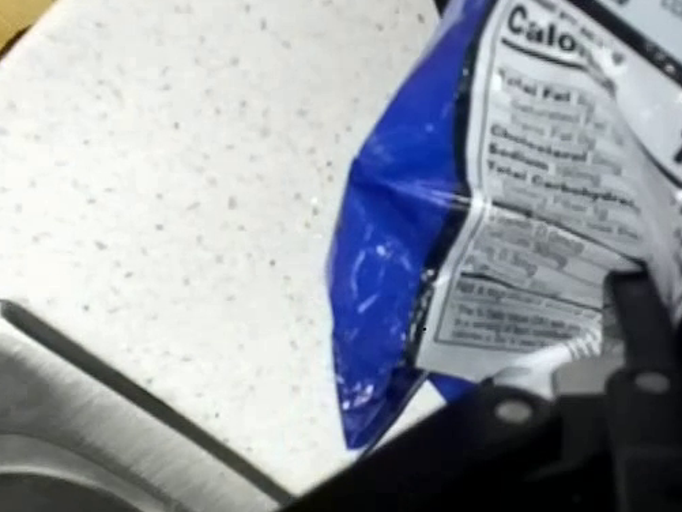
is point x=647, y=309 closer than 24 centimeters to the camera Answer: Yes
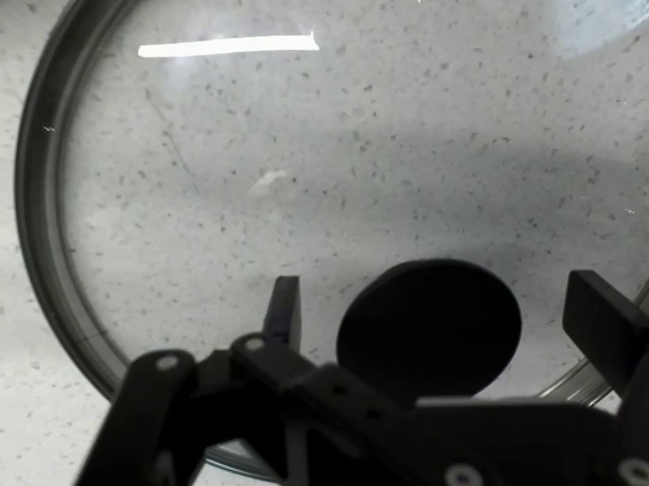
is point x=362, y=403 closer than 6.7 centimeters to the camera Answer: No
